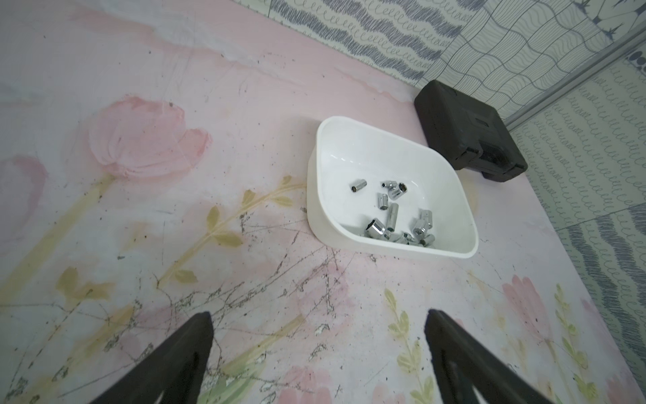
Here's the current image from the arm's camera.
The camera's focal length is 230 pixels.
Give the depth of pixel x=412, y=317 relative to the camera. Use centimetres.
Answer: 29.5 centimetres
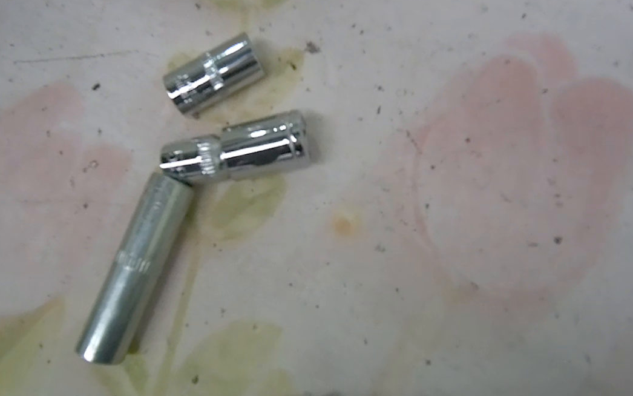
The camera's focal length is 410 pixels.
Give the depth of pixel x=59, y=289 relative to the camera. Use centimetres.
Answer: 11.5 centimetres
